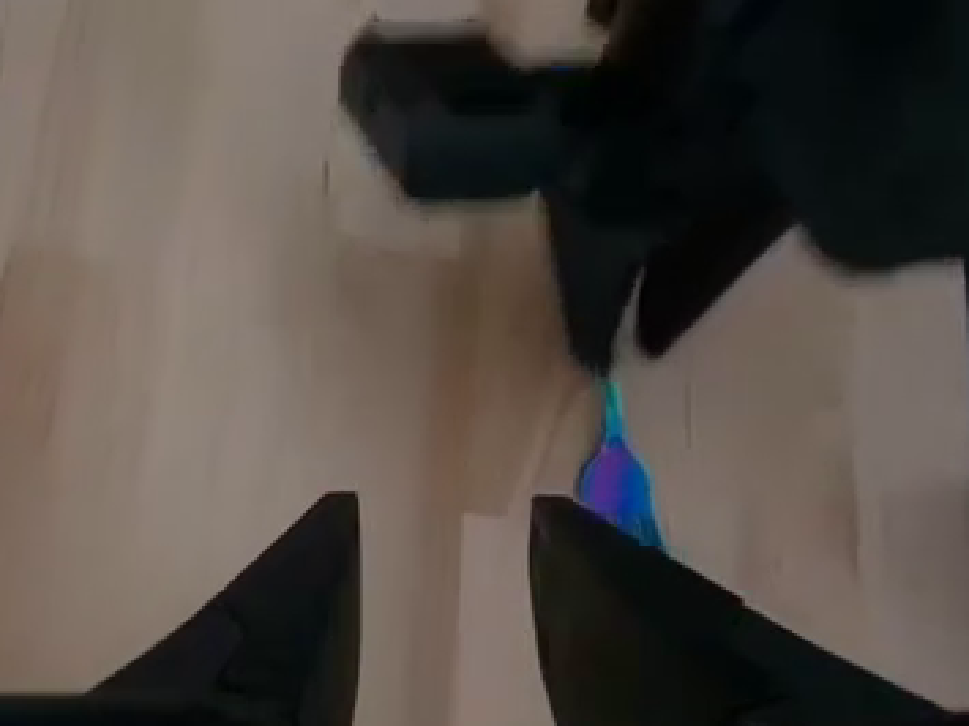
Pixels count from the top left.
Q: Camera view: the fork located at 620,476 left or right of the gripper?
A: Looks like right.
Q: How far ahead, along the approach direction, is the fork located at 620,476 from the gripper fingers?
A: 15.4 centimetres or so.
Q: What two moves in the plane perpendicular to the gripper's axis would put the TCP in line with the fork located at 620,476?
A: Shift 6.4 centimetres to the right and 6.4 centimetres down.
